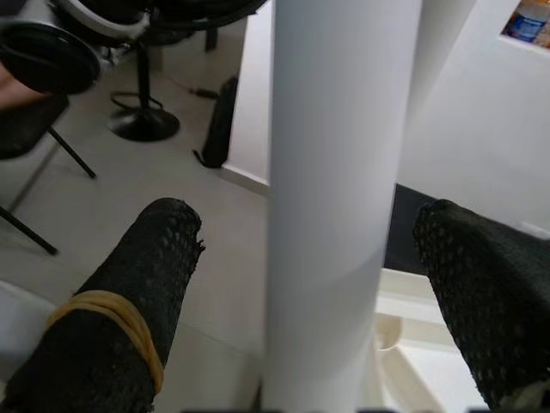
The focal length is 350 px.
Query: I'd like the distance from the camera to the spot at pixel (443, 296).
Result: I'd estimate 0.083m.
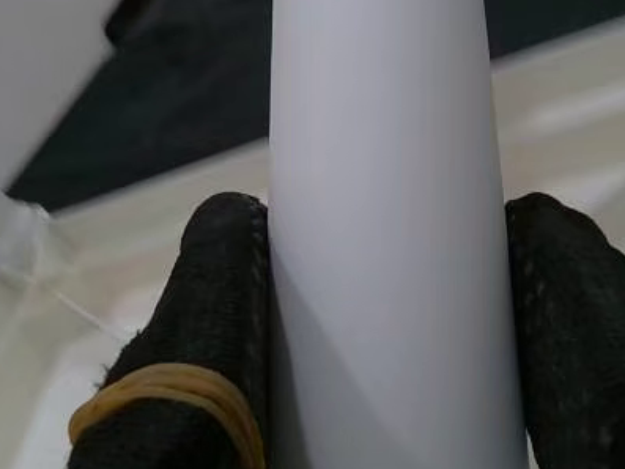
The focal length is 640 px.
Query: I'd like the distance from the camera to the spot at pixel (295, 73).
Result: I'd estimate 0.090m.
